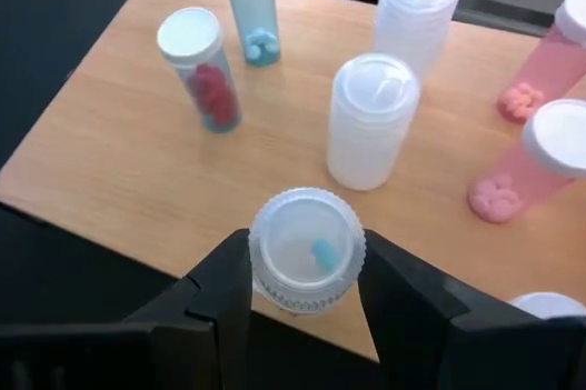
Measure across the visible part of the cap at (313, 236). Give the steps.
Actual span ≈ 3.6 cm
Edges: (268, 296), (342, 200)
Apparent span = √((342 - 268)² + (296 - 200)²) = 121 px
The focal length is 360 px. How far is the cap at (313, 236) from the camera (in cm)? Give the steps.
Depth = focal length × actual span / apparent span = 360 × 3.6 / 121 = 10.7 cm
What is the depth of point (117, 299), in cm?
21.8
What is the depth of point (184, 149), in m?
0.20
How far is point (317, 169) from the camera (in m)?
0.19
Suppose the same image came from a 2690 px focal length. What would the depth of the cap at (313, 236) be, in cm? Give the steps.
Depth = focal length × actual span / apparent span = 2690 × 3.6 / 121 = 80.0 cm
